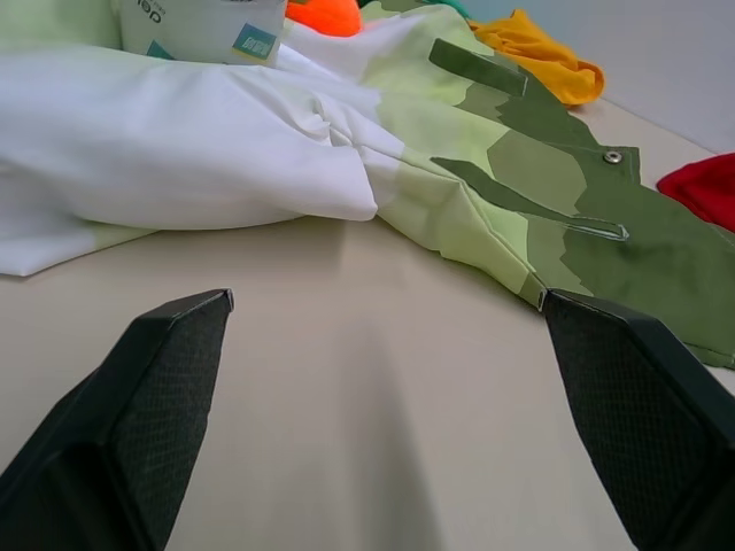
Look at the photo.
[request] does the camera sit more than 6.7 inches from the spot at 631,380
[reply] Nope.
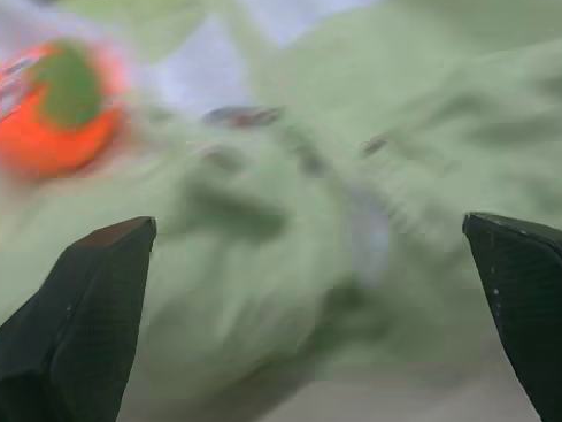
[request] does the camera sit more than 6 inches from the spot at 132,348
[reply] Nope.
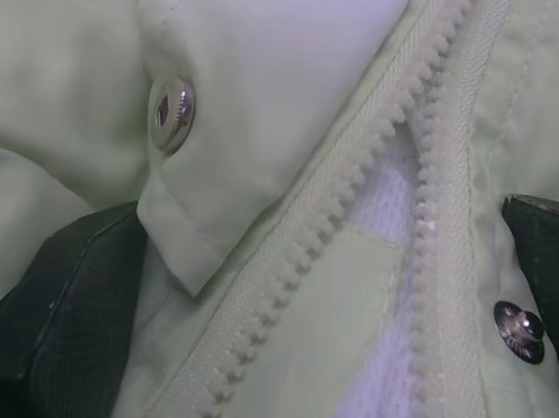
[request] does the camera sit more than 4.9 inches from the spot at 235,319
[reply] Nope.
